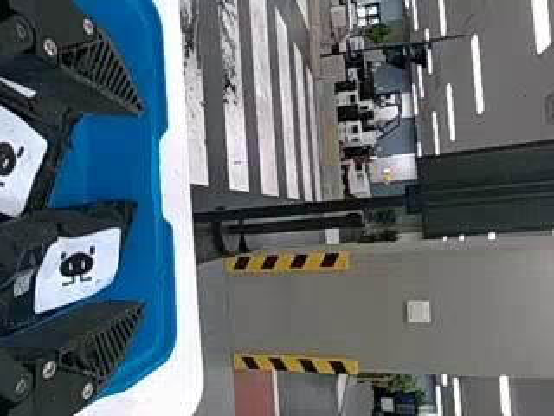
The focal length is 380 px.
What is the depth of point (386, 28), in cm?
776.2
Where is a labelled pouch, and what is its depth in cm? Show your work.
Position in the image: (49, 255)
Edge pixels: (36, 211), (72, 301)
Size in the image = sqrt((72 - 36)^2 + (301 - 211)^2) = 97 px
Real size: about 6.6 cm
Depth = focal length * real size / size in the image = 380 * 6.6 / 97 = 25.9 cm
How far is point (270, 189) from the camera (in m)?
3.605
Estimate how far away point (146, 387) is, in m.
0.400
